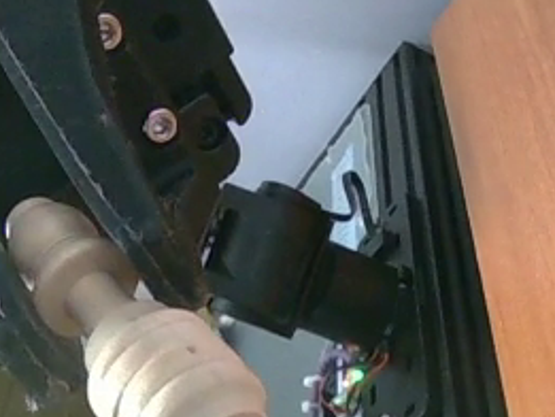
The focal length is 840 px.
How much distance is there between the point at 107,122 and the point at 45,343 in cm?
3.1

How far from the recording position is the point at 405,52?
2.505ft

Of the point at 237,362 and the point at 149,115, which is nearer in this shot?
the point at 237,362

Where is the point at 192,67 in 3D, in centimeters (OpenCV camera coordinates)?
(-1.8, -3.0, 17.9)

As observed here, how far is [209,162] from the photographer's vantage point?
17.6 centimetres

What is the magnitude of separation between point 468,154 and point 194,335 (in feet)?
1.64

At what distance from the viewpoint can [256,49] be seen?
31.64 inches

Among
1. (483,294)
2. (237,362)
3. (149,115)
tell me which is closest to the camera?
(237,362)

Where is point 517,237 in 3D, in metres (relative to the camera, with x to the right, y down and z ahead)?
(0.135, 0.016, 0.480)

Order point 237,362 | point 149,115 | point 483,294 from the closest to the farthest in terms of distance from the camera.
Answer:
1. point 237,362
2. point 149,115
3. point 483,294

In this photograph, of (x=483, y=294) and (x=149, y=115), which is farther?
(x=483, y=294)

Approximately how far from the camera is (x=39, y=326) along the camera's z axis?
0.329 feet

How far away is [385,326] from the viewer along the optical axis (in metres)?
0.55

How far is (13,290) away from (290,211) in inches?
16.38

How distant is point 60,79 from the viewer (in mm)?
118

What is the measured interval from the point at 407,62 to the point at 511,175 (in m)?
0.26

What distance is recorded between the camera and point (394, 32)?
30.62 inches

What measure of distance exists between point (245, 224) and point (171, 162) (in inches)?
13.53

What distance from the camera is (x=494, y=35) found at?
0.60m

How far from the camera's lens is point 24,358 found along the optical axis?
98mm

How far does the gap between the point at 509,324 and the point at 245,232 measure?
161mm

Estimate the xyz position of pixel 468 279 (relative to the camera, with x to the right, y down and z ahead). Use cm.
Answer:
(11.7, 4.4, 52.0)
